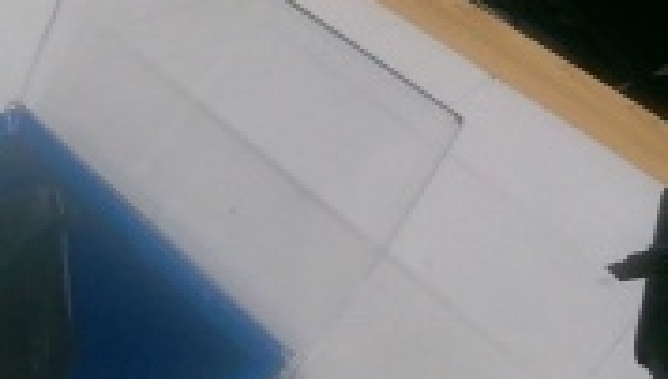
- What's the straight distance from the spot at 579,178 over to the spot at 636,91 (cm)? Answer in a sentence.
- Going straight from the spot at 579,178 to the spot at 636,91 covers 154.4 centimeters.
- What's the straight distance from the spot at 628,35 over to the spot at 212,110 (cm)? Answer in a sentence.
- Going straight from the spot at 628,35 to the spot at 212,110 covers 171.5 centimeters.
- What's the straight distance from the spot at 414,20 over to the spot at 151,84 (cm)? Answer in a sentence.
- Going straight from the spot at 414,20 to the spot at 151,84 covers 25.1 centimeters.
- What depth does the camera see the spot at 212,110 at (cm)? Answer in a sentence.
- The depth at the spot at 212,110 is 24.7 centimeters.
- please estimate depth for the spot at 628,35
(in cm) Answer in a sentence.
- From the viewpoint of this photo, the spot at 628,35 is 179.6 centimeters away.
